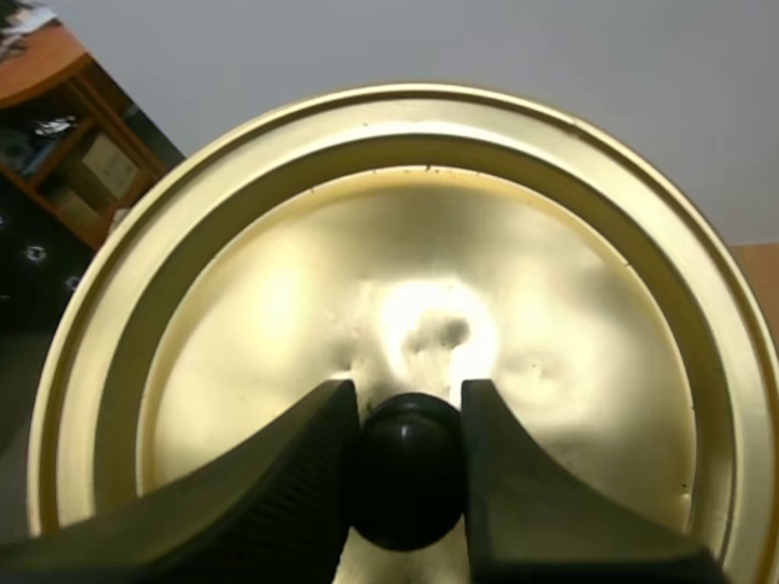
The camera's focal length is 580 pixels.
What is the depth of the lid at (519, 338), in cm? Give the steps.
True size ≈ 17.1 cm
Edges: (77, 292), (777, 365)
Size in the image = sqrt((777 - 77)^2 + (365 - 292)^2) = 704 px
Distance = focal length * true size / size in the image = 580 * 17.1 / 704 = 14.1 cm
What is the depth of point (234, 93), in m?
0.485
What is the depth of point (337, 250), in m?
0.154
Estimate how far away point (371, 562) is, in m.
0.129
